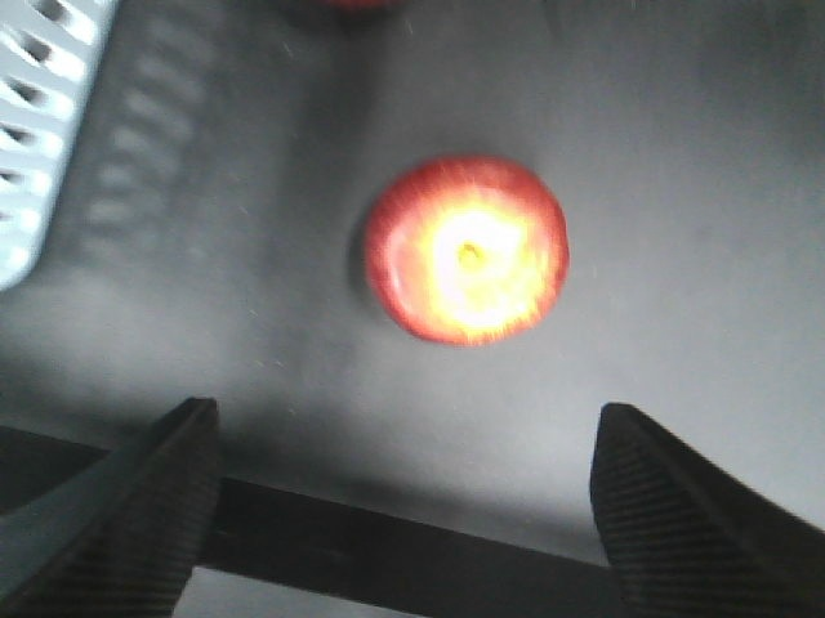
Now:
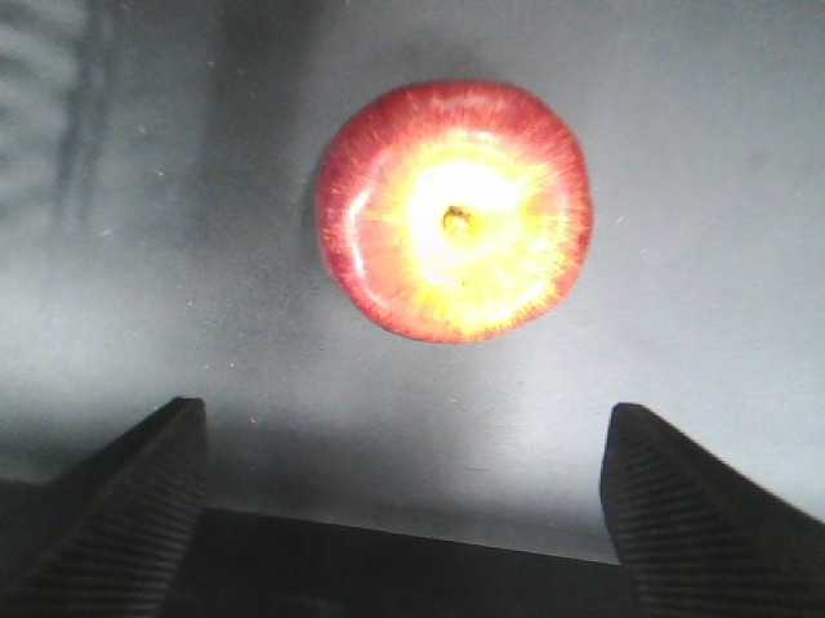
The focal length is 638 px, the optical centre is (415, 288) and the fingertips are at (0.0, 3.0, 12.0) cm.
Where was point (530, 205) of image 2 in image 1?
[523, 245]
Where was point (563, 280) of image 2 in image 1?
[544, 302]
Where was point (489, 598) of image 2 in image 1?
[472, 576]
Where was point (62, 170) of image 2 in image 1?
[171, 203]
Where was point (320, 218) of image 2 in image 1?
[369, 244]
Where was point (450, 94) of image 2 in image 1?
[470, 164]
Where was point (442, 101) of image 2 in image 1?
[465, 168]
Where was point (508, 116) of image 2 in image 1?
[510, 181]
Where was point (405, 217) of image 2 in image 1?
[432, 247]
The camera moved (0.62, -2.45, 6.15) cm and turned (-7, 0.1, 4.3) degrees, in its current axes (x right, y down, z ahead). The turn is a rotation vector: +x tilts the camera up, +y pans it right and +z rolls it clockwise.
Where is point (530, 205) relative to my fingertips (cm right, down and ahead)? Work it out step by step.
In image 1: (523, 245)
Lens distortion: small
Without the rotation = (523, 245) rotated by (7, -0.1, -4.3) degrees = (517, 158)
Shift in y = 158 − 205 = -47 px
Pixels from centre = 158 − 288 = -130 px
Depth = (focal length × move down − pixels from centre × move ahead) ÷ shift = (638 × (-2.45) − (-130) × 6.15) ÷ (-47) = (-1563.1 − (-799.5)) ÷ (-47) = -763.6 ÷ (-47) = 16.2 cm
Right of the camera = (x − centre x) × depth ÷ focal length = (530 − 415) × 16.2 ÷ 638 = 2.9 cm
Down from the camera = (y − centre y) × depth ÷ focal length = (205 − 288) × 16.2 ÷ 638 = -2.1 cm
From the fingertips = (right, down, depth) − fingertips = (2.9, -2.1, 16.2) − (0.0, 3.0, 12.0) = (2.9, -5.1, 4.2) cm
Between the fingers? no
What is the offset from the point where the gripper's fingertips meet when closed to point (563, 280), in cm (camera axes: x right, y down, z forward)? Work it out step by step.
In image 1: (544, 302)
Lens distortion: small
Without the rotation = (544, 302) rotated by (7, -0.1, -4.3) degrees = (541, 214)
Shift in y = 214 − 280 = -66 px
Pixels from centre = 214 − 288 = -74 px
Depth = (focal length × move down − pixels from centre × move ahead) ÷ shift = (638 × (-2.45) − (-74) × 6.15) ÷ (-66) = (-1563.1 − (-455.1)) ÷ (-66) = -1108 ÷ (-66) = 16.8 cm
Right of the camera = (x − centre x) × depth ÷ focal length = (563 − 415) × 16.8 ÷ 638 = 3.9 cm
Down from the camera = (y − centre y) × depth ÷ focal length = (280 − 288) × 16.8 ÷ 638 = -0.2 cm
From the fingertips = (right, down, depth) − fingertips = (3.9, -0.2, 16.8) − (0.0, 3.0, 12.0) = (3.9, -3.2, 4.8) cm
Between the fingers? no
